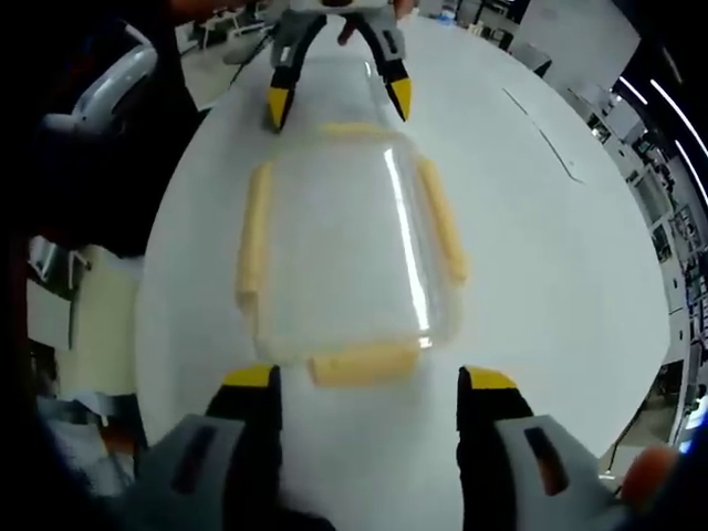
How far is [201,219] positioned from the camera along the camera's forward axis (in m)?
0.163

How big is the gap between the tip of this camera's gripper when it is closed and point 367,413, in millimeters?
39

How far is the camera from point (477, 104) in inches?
11.15

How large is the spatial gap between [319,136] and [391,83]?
0.091m

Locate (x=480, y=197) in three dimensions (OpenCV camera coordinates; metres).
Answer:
(0.111, -0.070, 0.200)

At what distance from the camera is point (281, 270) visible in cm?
15.6

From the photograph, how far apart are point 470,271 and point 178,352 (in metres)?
0.237

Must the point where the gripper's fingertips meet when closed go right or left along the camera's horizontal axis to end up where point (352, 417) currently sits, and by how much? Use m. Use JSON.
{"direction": "left", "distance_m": 0.020}

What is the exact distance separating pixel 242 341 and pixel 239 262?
0.188ft

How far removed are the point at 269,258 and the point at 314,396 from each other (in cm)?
10.0

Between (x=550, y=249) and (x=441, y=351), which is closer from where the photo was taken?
(x=441, y=351)

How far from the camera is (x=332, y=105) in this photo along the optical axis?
232 millimetres

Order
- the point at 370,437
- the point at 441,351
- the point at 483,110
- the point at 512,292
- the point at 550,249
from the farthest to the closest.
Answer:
the point at 483,110 → the point at 550,249 → the point at 512,292 → the point at 441,351 → the point at 370,437

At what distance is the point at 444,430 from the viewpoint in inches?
5.03

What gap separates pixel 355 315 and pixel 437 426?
0.099m

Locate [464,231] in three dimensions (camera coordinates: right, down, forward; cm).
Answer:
(8.3, -3.1, 18.4)

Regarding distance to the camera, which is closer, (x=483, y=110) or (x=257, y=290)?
(x=257, y=290)

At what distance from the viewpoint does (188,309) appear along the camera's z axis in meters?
0.138

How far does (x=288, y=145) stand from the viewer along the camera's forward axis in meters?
0.199

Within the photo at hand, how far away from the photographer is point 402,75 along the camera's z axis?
0.166m

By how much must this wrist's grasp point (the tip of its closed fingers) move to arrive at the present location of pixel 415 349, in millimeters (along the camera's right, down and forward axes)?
(21, -2, 19)

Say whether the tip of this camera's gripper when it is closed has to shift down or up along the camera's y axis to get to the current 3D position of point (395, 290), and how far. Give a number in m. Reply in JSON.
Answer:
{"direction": "up", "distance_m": 0.040}

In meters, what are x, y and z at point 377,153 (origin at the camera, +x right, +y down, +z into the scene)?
(0.011, -0.111, 0.204)

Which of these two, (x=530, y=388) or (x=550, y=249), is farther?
(x=550, y=249)

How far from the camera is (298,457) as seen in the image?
11.3cm

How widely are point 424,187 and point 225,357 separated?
8.27 inches

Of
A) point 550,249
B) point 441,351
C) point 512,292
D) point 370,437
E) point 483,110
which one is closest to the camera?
point 370,437
